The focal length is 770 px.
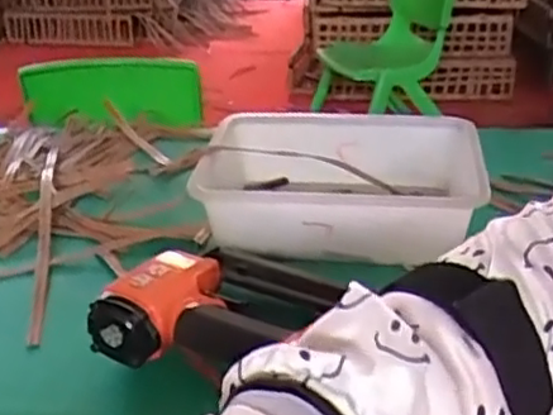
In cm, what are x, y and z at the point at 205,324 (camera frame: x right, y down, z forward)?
(-5.4, 8.9, 58.4)

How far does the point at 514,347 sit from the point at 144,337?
1.220ft

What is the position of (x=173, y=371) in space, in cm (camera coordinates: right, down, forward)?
(-7.9, 12.6, 58.7)

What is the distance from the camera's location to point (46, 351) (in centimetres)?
62.8

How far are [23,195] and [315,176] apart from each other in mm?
341

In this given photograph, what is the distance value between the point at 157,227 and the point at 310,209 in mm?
181

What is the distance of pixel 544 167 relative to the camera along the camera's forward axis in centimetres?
89.1

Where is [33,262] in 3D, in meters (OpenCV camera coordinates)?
(-0.241, 0.055, 0.755)

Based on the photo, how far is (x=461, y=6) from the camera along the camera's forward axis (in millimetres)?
2183

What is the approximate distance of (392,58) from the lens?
2.196m

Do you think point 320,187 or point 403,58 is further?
point 403,58

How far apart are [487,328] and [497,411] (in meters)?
0.028

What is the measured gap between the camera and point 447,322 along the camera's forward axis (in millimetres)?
253

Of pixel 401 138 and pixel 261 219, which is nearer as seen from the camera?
pixel 261 219

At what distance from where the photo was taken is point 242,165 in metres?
0.860

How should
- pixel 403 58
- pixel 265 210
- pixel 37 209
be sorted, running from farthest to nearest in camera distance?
pixel 403 58
pixel 37 209
pixel 265 210

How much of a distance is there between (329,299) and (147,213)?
0.267 m

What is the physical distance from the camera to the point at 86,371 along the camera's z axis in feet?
1.946

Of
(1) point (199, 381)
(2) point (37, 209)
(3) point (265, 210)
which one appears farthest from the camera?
(2) point (37, 209)

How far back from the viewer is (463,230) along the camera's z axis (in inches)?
27.56

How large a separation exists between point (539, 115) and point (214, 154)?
186.9 centimetres

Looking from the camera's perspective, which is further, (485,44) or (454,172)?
(485,44)

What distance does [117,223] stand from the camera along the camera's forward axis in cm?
82.4
